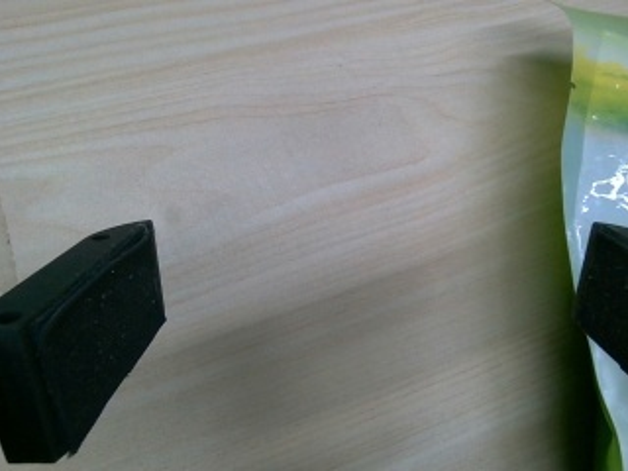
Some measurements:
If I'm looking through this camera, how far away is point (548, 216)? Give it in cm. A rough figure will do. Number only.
15

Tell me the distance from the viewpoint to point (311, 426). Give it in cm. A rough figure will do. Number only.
13

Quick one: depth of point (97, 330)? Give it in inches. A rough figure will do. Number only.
3

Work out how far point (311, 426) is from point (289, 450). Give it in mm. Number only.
9

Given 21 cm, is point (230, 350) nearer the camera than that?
yes

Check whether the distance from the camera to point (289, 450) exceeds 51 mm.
yes

